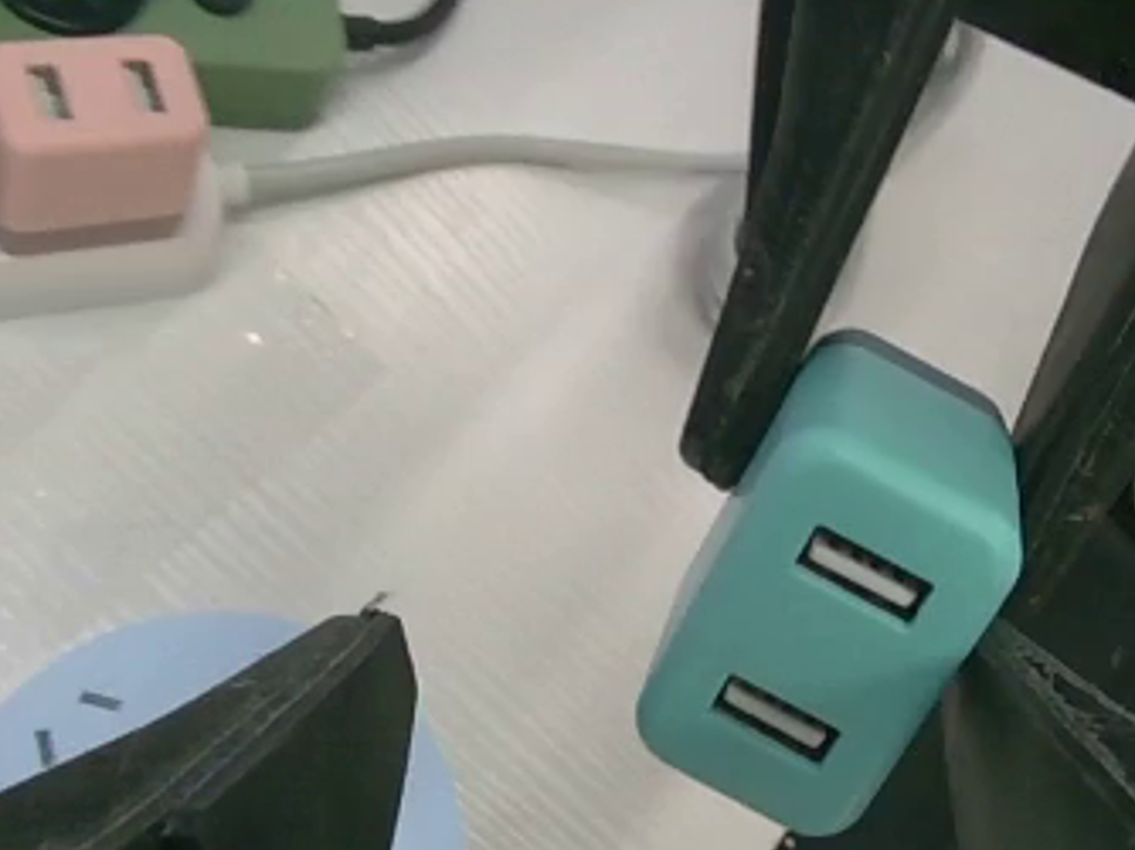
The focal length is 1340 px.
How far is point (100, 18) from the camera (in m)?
0.312
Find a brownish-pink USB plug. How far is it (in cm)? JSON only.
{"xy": [93, 127], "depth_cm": 25.7}
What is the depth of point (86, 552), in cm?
30.6
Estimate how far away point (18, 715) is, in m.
0.265
